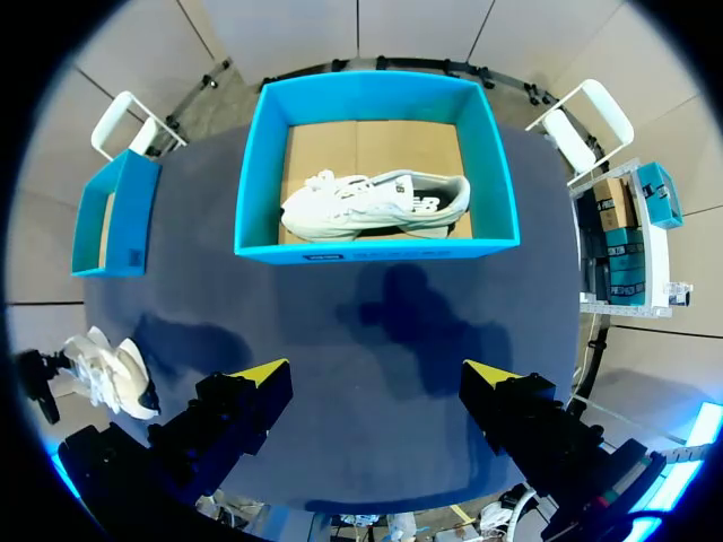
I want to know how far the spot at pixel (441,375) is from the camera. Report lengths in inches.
It's roughly 15.9 inches from the lens.
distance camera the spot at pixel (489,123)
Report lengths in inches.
About 11.3 inches from the camera.
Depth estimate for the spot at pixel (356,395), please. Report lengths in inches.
Somewhere near 15.6 inches.
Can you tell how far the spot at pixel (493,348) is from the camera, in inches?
Roughly 16.1 inches from the viewpoint.
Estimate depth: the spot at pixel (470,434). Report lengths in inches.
I'd say 15.7 inches.
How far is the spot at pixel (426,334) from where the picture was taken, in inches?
About 15.9 inches from the camera.
